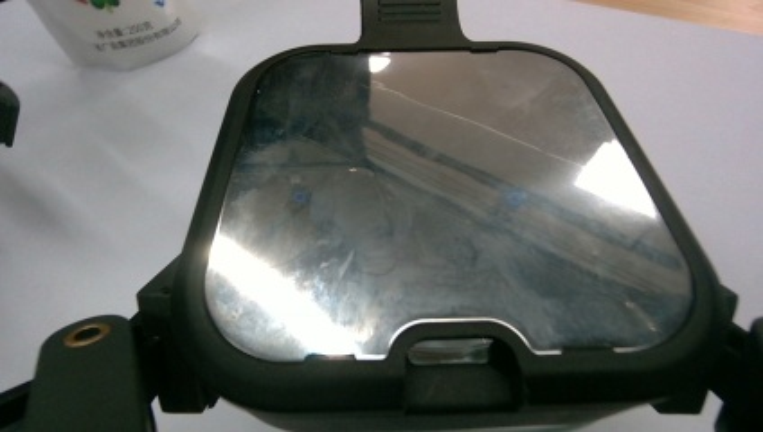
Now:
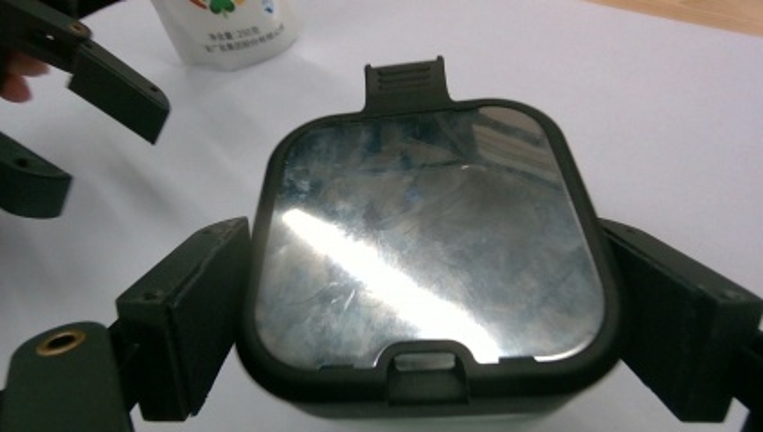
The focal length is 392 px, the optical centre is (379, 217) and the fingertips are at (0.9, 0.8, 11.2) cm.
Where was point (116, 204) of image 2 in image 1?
[4, 227]
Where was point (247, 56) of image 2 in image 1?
[143, 54]
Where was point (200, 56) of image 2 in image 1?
[91, 56]
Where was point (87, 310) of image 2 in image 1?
out of view
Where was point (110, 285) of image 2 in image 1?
out of view
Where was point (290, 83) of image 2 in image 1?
[194, 80]
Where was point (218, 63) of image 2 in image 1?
[112, 63]
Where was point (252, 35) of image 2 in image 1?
[145, 30]
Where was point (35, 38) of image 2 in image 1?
out of view
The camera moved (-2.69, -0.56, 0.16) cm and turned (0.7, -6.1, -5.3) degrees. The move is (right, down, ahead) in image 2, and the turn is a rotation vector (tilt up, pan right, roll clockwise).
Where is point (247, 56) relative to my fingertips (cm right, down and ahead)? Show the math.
In image 1: (143, 54)
Lens distortion: small
Corrected for the turn = (143, 54) rotated by (-0.7, 6.1, 5.3) degrees = (212, 50)
Disparity in x = 212 − 247 = -35 px
Pixels from centre = 212 − 379 = -167 px
Depth = (focal length × move right − pixels from centre × move ahead) / disparity = (392 × (-2.69) − (-167) × 0.16) / (-35) = (-1054.48 − (-26.72)) / (-35) = -1027.76 / (-35) = 29.4 cm
Right of the camera = (x − centre x) × depth / focal length = (247 − 379) × 29.4 / 392 = -9.9 cm
Down from the camera = (y − centre y) × depth / focal length = (56 − 217) × 29.4 / 392 = -12.1 cm
From the fingertips = (right, down, depth) − fingertips = (-9.9, -12.1, 29.4) − (0.9, 0.8, 11.2) = (-10.8, -12.9, 18.2) cm
Is that point where the fingertips would close? no
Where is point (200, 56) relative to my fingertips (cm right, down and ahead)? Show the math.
In image 1: (91, 56)
Lens distortion: small
Corrected for the turn = (91, 56) rotated by (-0.7, 6.1, 5.3) degrees = (166, 50)
Disparity in x = 166 − 200 = -34 px
Pixels from centre = 166 − 379 = -213 px
Depth = (focal length × move right − pixels from centre × move ahead) / disparity = (392 × (-2.69) − (-213) × 0.16) / (-34) = (-1054.48 − (-34.08)) / (-34) = -1020.4 / (-34) = 30.0 cm
Right of the camera = (x − centre x) × depth / focal length = (200 − 379) × 30.0 / 392 = -13.7 cm
Down from the camera = (y − centre y) × depth / focal length = (56 − 217) × 30.0 / 392 = -12.3 cm
From the fingertips = (right, down, depth) − fingertips = (-13.7, -12.3, 30.0) − (0.9, 0.8, 11.2) = (-14.6, -13.1, 18.8) cm
Is that point where the fingertips would close? no
